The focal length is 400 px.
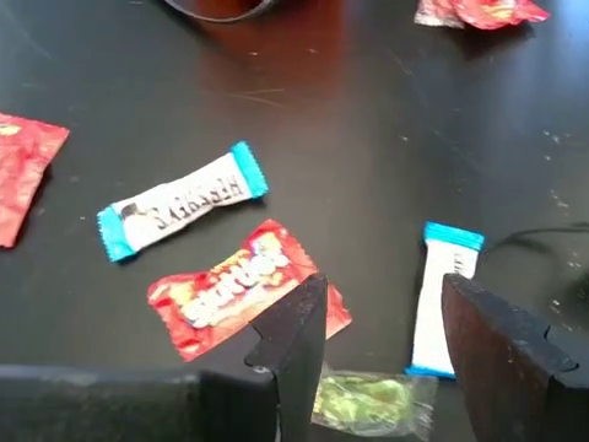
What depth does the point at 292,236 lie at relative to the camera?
9.20 inches

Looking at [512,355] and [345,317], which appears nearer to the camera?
[512,355]

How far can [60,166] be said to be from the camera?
0.26 m

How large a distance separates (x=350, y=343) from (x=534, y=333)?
14.9cm

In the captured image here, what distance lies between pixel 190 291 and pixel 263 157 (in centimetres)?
10.0

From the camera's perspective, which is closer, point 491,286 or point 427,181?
point 491,286

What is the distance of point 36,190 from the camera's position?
0.25 metres

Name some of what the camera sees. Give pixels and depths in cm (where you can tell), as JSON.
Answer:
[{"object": "white-and-blue bar", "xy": [432, 292]}, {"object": "red packet", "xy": [246, 289], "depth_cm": 20.4}]

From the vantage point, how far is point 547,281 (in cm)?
22.0

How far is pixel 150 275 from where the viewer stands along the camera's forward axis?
224mm

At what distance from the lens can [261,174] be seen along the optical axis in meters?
0.24

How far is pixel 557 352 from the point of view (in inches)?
2.27

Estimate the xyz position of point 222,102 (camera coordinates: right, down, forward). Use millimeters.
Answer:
(-49, -81, 280)

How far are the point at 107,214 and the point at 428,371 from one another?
0.19 meters

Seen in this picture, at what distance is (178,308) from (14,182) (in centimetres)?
12.9

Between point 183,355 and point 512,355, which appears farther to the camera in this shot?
point 183,355

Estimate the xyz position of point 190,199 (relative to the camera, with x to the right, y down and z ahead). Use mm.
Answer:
(-57, -12, 230)

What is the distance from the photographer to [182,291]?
0.20 metres
